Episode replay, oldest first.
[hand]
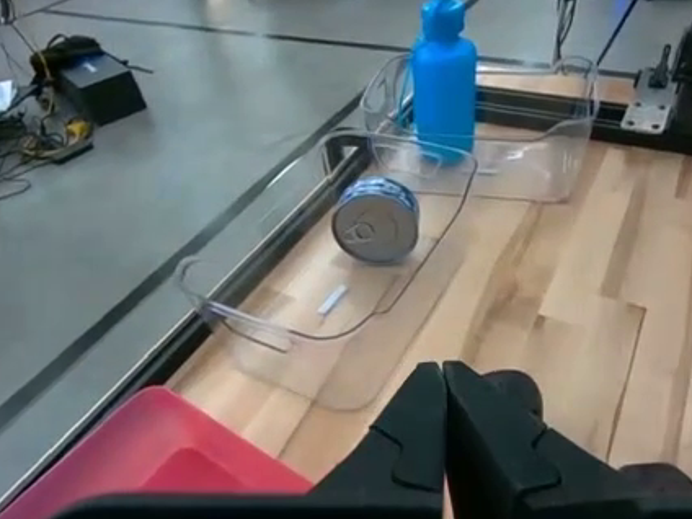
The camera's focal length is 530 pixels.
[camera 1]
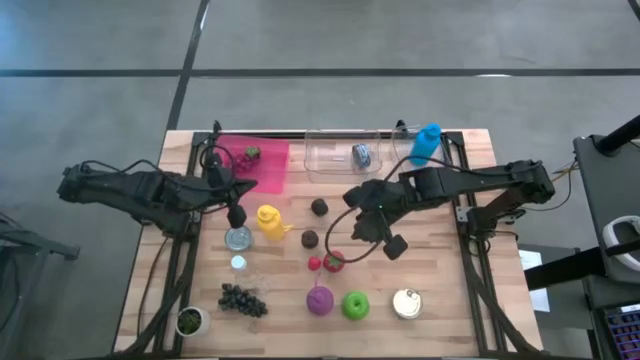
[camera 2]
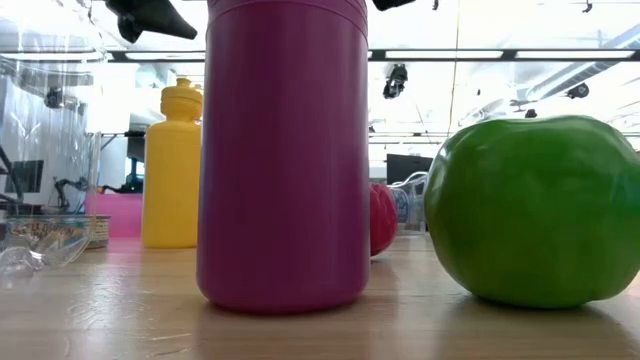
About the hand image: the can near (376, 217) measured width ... 0.08 m.
